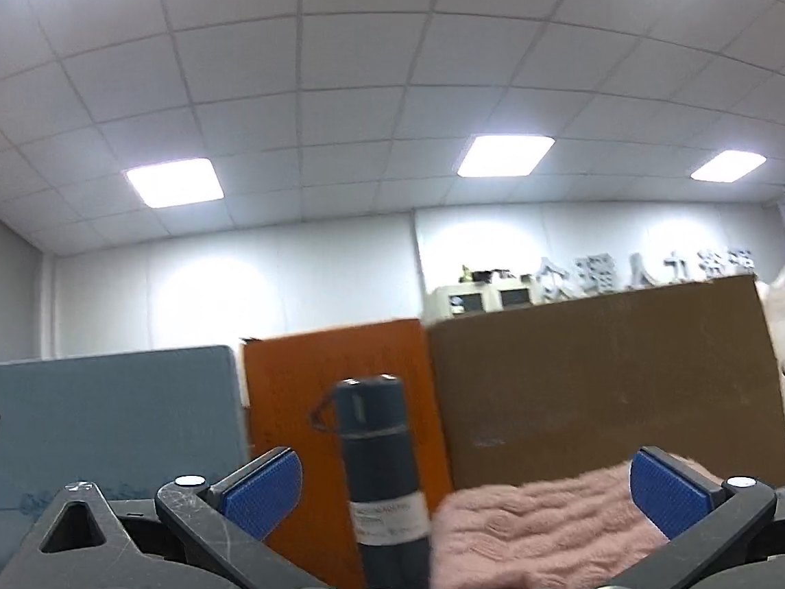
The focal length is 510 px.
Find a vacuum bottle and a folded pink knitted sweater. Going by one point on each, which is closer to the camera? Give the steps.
Vacuum bottle: pixel (381, 476), depth ≈ 40.7 cm
Folded pink knitted sweater: pixel (535, 531), depth ≈ 29.5 cm
Comparison: 29.5 < 40.7
Closer to the camera: folded pink knitted sweater
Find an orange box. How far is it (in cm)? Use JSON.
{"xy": [302, 393], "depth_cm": 48.9}
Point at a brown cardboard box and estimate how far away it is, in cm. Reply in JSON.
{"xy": [609, 380], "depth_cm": 52.3}
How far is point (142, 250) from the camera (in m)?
3.652
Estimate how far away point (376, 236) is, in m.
4.132
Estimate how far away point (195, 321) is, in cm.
365.7
